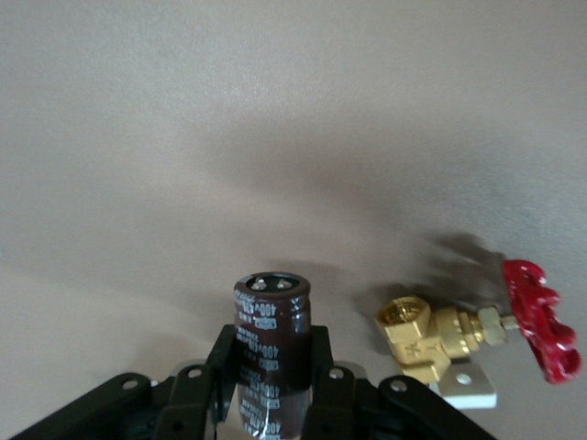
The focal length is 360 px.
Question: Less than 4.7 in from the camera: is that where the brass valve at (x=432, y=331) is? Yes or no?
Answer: no

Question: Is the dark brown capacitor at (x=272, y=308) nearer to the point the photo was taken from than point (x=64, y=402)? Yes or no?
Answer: yes

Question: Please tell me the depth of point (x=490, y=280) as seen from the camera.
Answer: around 17.4 cm

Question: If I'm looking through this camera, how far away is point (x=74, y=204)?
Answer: around 17.7 cm

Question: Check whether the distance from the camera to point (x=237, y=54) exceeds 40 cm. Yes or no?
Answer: no

